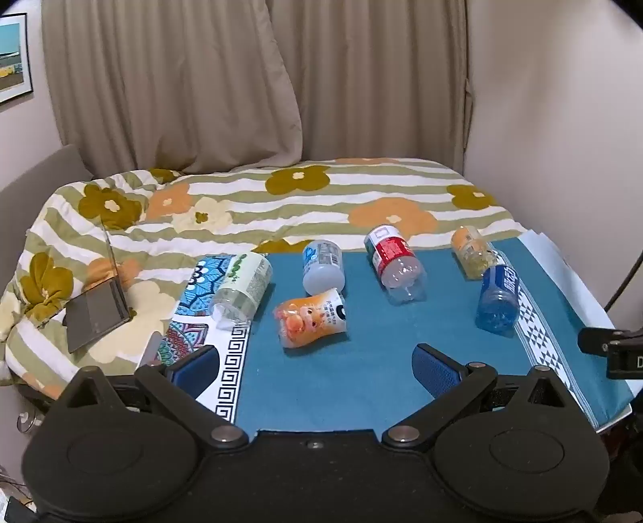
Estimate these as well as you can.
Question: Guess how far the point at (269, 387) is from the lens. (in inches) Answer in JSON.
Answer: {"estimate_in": 13.5}

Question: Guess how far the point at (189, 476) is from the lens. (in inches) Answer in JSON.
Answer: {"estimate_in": 1.8}

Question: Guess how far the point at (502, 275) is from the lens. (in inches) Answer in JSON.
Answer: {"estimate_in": 14.8}

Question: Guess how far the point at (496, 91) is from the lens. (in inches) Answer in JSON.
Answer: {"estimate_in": 37.6}

